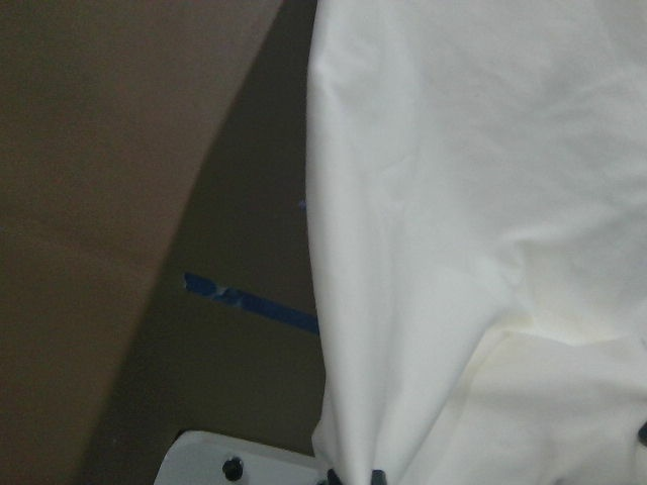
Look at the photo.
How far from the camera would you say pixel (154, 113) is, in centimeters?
25.1 cm.
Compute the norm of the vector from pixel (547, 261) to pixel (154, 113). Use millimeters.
258 mm.
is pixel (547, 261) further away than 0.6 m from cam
No.
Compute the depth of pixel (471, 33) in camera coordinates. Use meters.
0.280 m.
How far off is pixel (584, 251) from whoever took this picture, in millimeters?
317 mm.
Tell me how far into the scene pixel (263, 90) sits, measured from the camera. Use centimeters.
26.2 cm.
